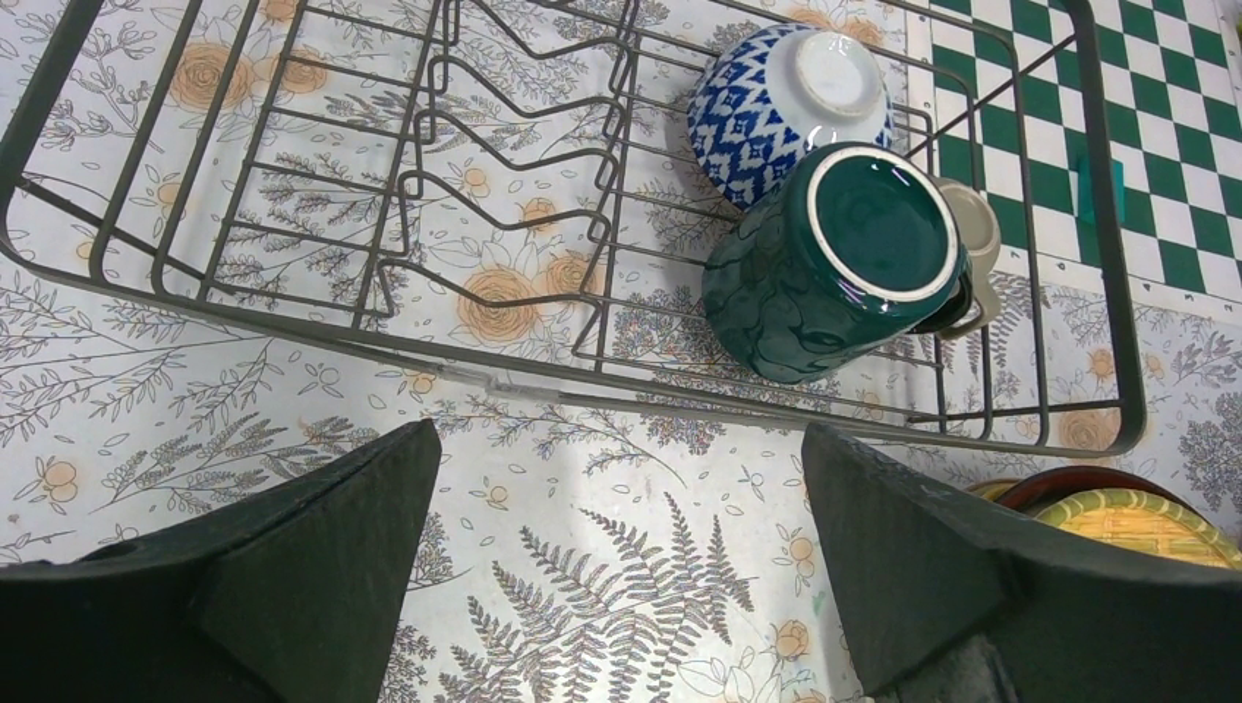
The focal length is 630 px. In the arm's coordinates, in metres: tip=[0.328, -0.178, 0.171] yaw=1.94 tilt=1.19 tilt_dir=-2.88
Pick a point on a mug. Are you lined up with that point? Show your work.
Mug: at (838, 264)
Where the gripper would land if lowered straight down: (530, 496)
Error right in the image ≈ 0.098 m
Error up in the image ≈ 0.078 m
Image right, in the arm's axes = (cos(yaw), sin(yaw)) = (cos(1.94), sin(1.94)) = (-0.361, 0.933)
Image up, in the arm's axes = (-sin(yaw), cos(yaw)) = (-0.933, -0.361)
Move = error right · image right + error up · image up = 0.098 · (-0.361, 0.933) + 0.078 · (-0.933, -0.361) = (-0.108, 0.063) m
Target = tip + move = (0.328, -0.178) + (-0.108, 0.063) = (0.220, -0.115) m
Distance to move = √((-0.108)² + 0.063²) = 0.125 m
Lined up (within 0.02 m)? 0.125 ≥ 0.02, so no
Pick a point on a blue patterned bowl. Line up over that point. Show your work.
Blue patterned bowl: at (791, 94)
Where the gripper would land if lowered straight down: (530, 496)
Error right in the image ≈ 0.106 m
Error up in the image ≈ 0.186 m
Image right, in the arm's axes = (cos(yaw), sin(yaw)) = (cos(1.94), sin(1.94)) = (-0.361, 0.933)
Image up, in the arm's axes = (-sin(yaw), cos(yaw)) = (-0.933, -0.361)
Move = error right · image right + error up · image up = 0.106 · (-0.361, 0.933) + 0.186 · (-0.933, -0.361) = (-0.212, 0.032) m
Target = tip + move = (0.328, -0.178) + (-0.212, 0.032) = (0.116, -0.146) m
Distance to move = √((-0.212)² + 0.032²) = 0.214 m
Lined up already (within 0.02 m)? 0.214 ≥ 0.02, so no
